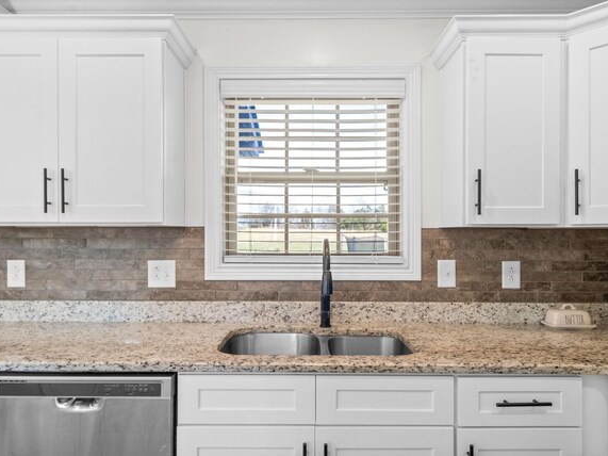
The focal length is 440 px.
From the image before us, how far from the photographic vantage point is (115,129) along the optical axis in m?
1.84

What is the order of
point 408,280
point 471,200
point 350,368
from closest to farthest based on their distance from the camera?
point 350,368 → point 471,200 → point 408,280

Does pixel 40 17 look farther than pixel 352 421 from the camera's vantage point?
Yes

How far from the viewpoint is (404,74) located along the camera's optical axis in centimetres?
216

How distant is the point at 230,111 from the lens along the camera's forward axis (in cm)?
223

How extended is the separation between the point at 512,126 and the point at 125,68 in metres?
1.63

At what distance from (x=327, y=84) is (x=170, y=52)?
0.75m

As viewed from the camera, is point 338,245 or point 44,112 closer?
point 44,112

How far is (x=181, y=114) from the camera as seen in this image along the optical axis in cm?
211

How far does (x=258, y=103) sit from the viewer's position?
7.27ft

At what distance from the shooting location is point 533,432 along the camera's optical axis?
145cm

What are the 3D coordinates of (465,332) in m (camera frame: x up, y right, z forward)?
(-0.46, 0.70, 1.89)

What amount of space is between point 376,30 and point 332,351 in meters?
1.57

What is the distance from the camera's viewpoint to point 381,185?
223 centimetres

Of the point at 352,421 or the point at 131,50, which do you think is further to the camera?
the point at 131,50

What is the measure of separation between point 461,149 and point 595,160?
524 millimetres

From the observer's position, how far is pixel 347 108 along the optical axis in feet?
7.31

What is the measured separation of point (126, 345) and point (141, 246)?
24.9 inches

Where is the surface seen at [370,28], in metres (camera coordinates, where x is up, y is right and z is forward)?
(0.99, 0.33, 2.17)

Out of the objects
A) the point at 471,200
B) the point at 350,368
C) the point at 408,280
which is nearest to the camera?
the point at 350,368

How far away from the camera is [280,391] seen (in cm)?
148

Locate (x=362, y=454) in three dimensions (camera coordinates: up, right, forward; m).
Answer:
(-0.76, 0.20, 1.47)

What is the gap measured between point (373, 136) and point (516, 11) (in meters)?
0.91
